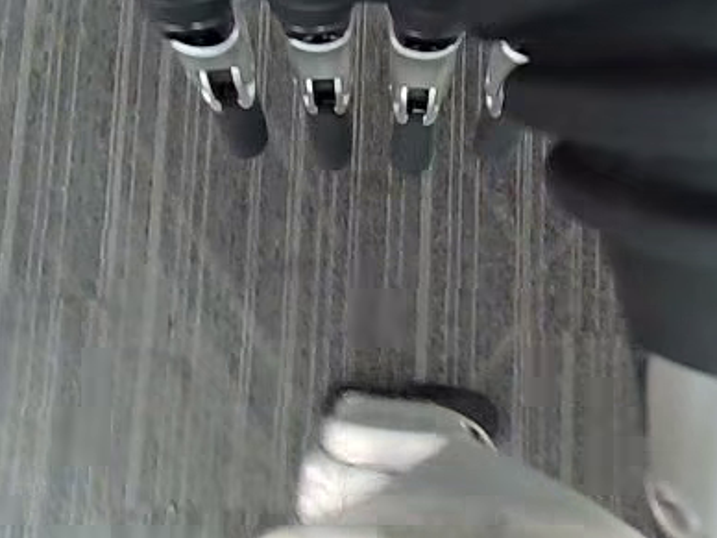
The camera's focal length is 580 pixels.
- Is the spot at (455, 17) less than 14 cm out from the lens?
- yes
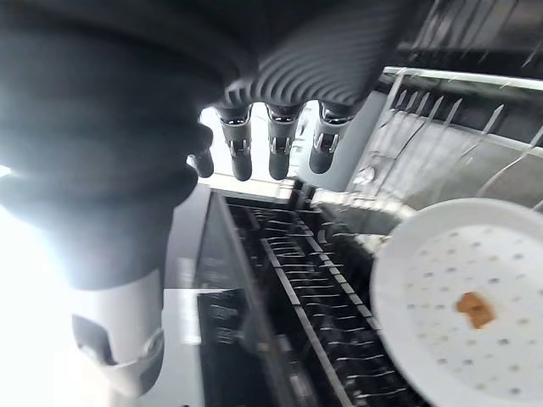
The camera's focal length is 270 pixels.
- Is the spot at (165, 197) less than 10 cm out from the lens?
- yes
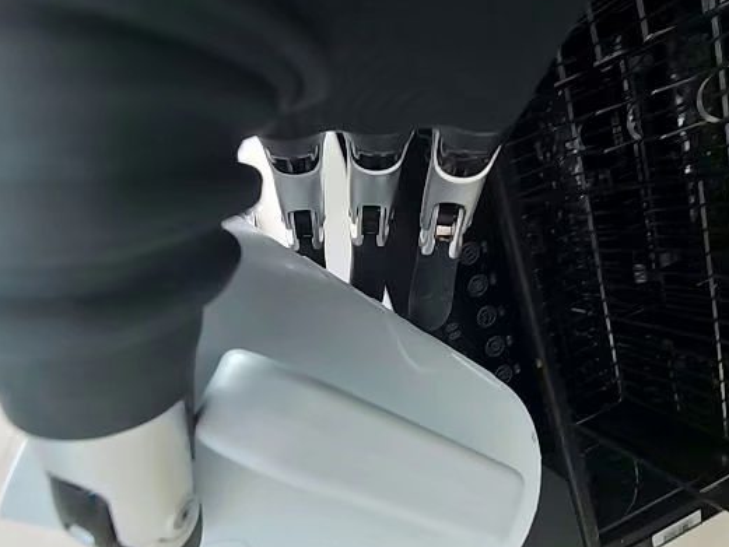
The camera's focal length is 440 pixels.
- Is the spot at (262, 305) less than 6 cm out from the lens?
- no
